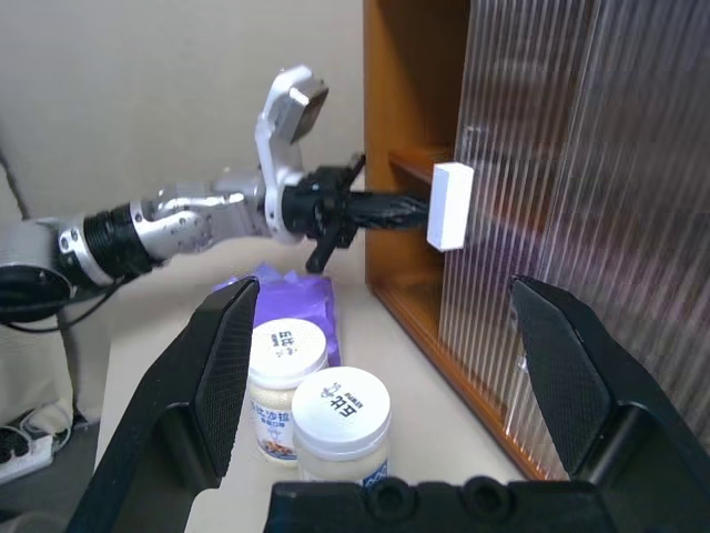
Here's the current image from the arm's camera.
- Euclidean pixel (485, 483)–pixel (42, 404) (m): 1.378
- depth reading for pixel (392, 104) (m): 0.386
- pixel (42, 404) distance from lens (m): 1.123
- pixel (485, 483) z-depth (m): 0.061
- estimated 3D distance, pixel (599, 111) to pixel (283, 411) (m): 0.235
